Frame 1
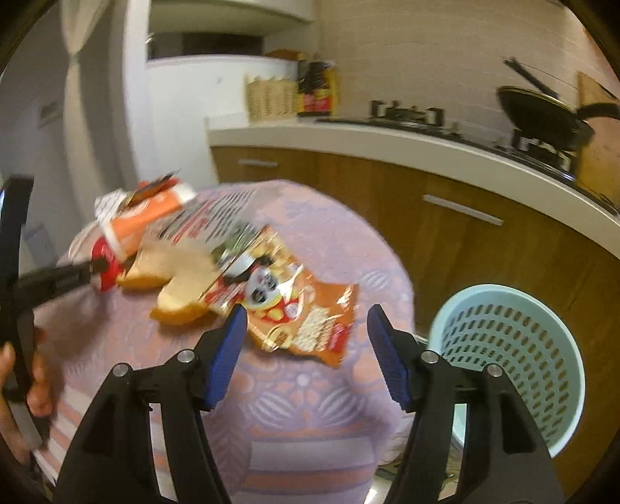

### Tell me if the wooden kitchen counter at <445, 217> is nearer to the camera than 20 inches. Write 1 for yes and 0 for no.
1

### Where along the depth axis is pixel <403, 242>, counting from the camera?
17.0 inches or so.

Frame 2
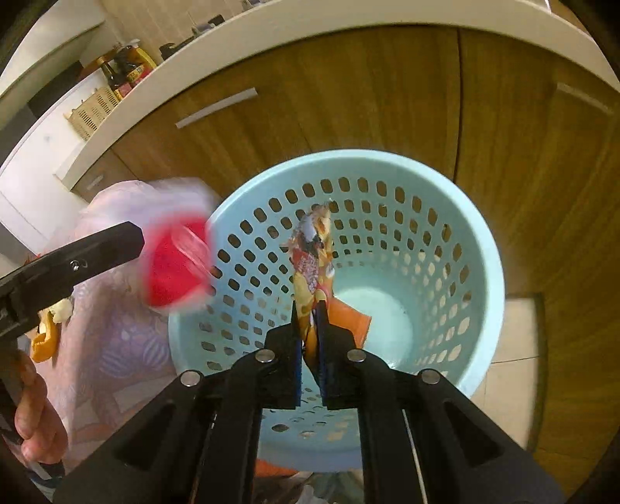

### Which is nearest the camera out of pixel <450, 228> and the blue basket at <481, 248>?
Going with the blue basket at <481, 248>.

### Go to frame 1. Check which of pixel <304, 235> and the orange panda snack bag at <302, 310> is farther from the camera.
Pixel <304, 235> is the farther one.

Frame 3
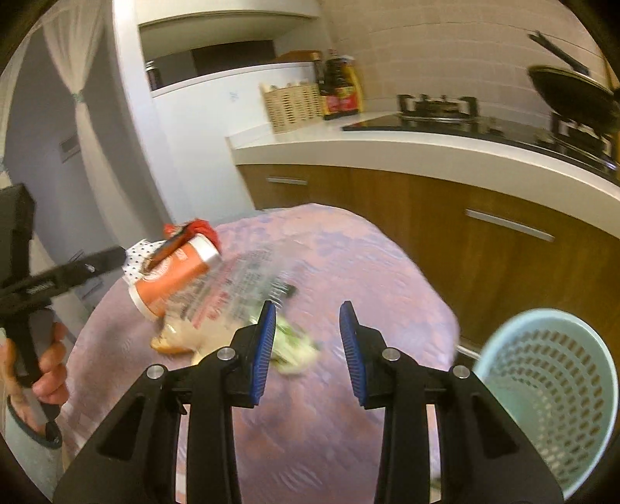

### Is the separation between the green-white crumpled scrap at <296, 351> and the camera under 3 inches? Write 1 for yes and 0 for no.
0

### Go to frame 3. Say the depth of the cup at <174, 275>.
I'd say 9.2 inches.

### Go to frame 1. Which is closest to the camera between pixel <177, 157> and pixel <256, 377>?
pixel <256, 377>

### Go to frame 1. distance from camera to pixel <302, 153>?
I'd estimate 18.7 inches.

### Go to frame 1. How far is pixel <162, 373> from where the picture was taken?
Approximately 2.5 inches.

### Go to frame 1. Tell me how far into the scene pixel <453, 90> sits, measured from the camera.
The camera is 23.5 inches from pixel <453, 90>.

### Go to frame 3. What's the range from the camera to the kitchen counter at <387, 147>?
I'd say 12.8 inches.

